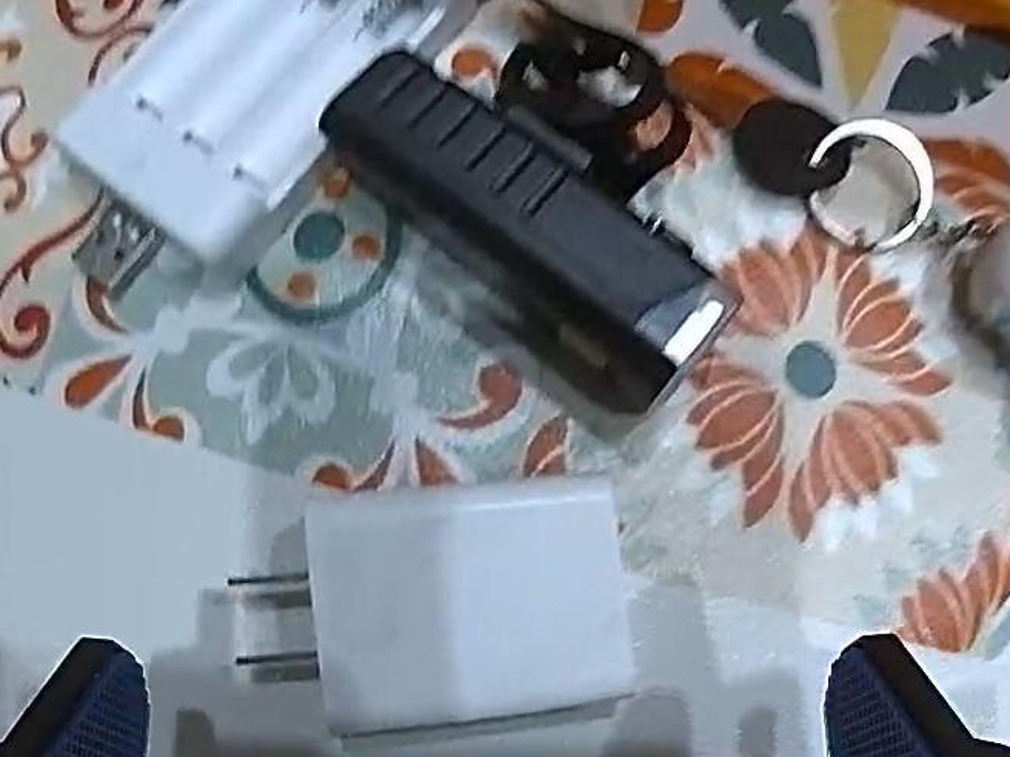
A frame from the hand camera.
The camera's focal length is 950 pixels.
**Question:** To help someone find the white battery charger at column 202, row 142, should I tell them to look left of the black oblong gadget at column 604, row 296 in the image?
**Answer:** Yes

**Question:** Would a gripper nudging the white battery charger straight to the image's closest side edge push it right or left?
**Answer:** Left

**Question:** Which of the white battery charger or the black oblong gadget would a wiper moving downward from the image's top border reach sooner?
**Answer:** The white battery charger

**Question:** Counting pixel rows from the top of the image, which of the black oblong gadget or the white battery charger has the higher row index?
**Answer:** The black oblong gadget

